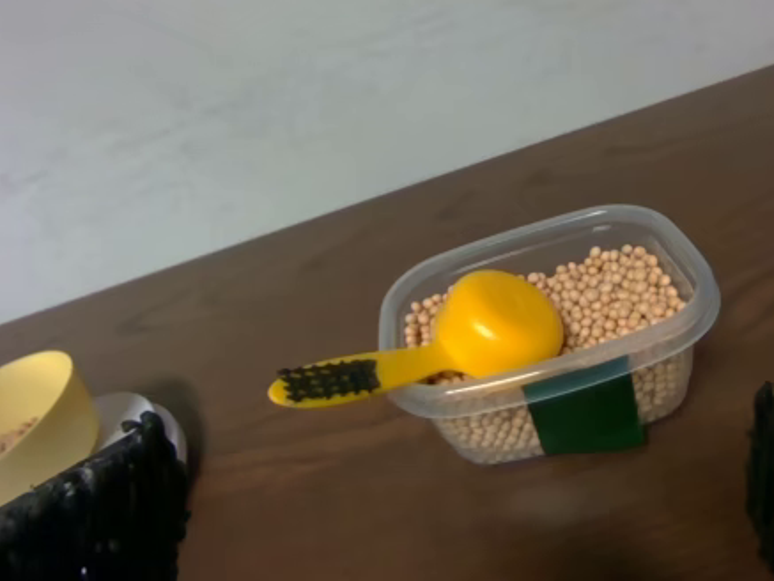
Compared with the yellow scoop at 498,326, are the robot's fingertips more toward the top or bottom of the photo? Bottom.
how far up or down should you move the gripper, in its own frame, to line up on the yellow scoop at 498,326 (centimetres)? Down 7 cm.
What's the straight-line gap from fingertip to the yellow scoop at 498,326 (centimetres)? 18 cm.
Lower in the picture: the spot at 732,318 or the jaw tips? The jaw tips.
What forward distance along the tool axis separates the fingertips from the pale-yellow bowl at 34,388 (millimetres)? 227 mm.
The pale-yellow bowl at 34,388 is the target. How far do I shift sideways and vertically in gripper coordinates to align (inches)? Left 11 in, then down 6 in.
